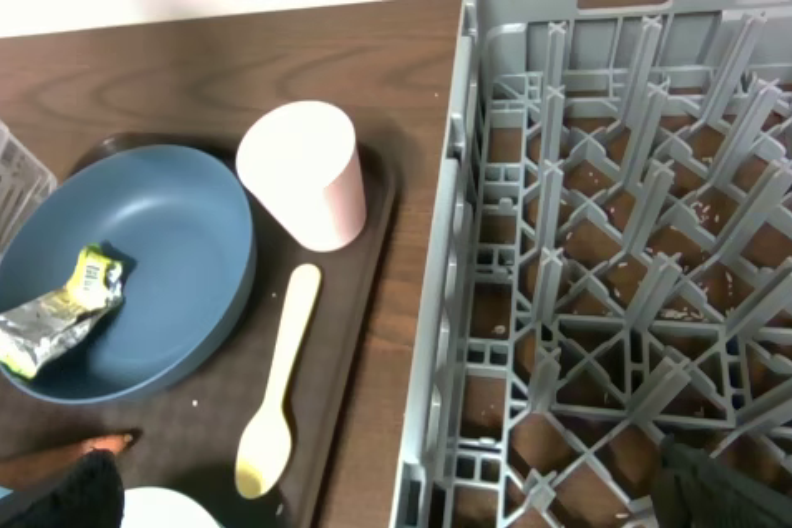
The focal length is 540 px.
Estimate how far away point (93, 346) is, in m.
0.396
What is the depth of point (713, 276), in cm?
32.6
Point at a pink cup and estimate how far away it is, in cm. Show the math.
Location: (299, 158)
Edge pixels: (264, 116), (362, 222)
Size in pixels = √((362 - 264)² + (222 - 116)²) = 144 px
True size ≈ 9.5 cm
Depth = focal length · true size / size in pixels = 540 · 9.5 / 144 = 35.6 cm
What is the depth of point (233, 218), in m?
0.400
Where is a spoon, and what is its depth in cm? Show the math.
Location: (266, 442)
Edge pixels: (252, 499), (311, 264)
Size in pixels = √((311 - 252)² + (499 - 264)²) = 242 px
True size ≈ 16.0 cm
Depth = focal length · true size / size in pixels = 540 · 16.0 / 242 = 35.7 cm
